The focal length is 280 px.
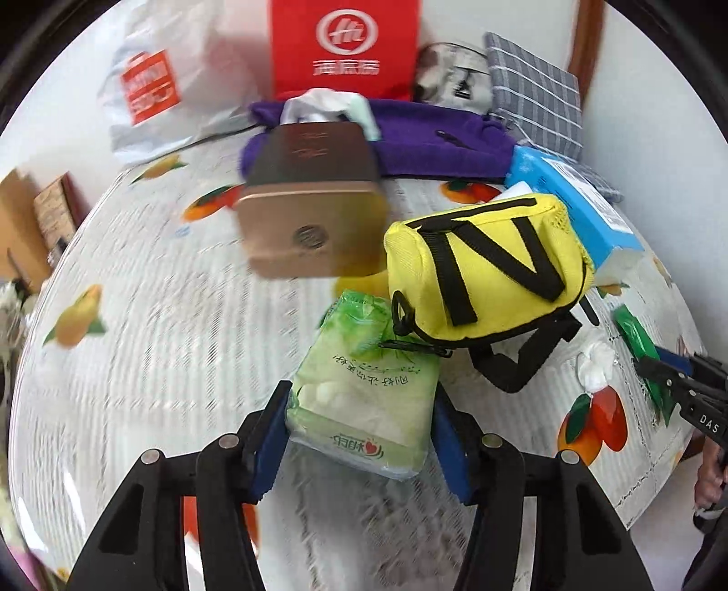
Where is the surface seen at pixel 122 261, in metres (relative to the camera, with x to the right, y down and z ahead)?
(-0.208, -0.048, 0.177)

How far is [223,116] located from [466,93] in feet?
1.30

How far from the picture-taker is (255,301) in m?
0.16

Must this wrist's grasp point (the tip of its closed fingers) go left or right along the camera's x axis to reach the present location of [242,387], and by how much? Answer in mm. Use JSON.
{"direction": "left", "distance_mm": 59}

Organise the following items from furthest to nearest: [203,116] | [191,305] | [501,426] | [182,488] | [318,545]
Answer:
1. [203,116]
2. [191,305]
3. [501,426]
4. [318,545]
5. [182,488]

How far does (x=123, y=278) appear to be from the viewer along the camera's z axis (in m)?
0.17

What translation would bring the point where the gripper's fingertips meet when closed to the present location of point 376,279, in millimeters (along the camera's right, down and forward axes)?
(11, -58, 46)

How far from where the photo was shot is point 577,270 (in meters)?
0.10

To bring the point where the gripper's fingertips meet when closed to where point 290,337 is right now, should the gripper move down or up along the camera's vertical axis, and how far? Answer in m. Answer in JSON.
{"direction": "up", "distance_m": 0.023}

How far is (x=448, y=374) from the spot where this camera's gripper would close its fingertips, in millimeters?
50

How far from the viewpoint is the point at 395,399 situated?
0.10 meters

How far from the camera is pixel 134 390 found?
0.12 metres

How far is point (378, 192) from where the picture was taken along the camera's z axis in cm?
13.0

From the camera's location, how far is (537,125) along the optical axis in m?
0.33

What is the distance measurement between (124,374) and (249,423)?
0.373 ft

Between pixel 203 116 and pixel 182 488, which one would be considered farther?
pixel 203 116

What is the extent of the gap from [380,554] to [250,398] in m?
0.10

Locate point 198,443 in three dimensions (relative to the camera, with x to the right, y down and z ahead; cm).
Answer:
(-8.0, 6.3, 11.2)

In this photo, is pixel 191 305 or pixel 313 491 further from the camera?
pixel 191 305

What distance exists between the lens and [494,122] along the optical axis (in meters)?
0.32

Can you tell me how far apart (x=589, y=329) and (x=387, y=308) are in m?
0.17

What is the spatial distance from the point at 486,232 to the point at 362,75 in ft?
1.33

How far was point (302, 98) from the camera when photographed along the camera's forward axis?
247 millimetres

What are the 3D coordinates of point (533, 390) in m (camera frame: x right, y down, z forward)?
(0.104, 0.044, 0.139)

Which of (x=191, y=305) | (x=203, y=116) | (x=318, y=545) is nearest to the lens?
(x=318, y=545)

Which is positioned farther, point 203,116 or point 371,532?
point 203,116

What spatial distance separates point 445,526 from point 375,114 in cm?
48.0
